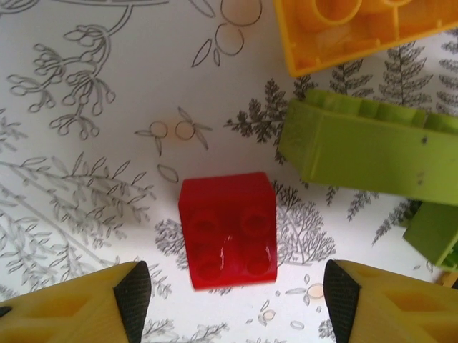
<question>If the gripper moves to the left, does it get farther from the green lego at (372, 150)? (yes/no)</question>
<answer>yes</answer>
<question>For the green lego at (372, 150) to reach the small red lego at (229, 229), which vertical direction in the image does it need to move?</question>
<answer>down</answer>
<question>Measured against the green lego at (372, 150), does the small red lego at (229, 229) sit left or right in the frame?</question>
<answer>left</answer>
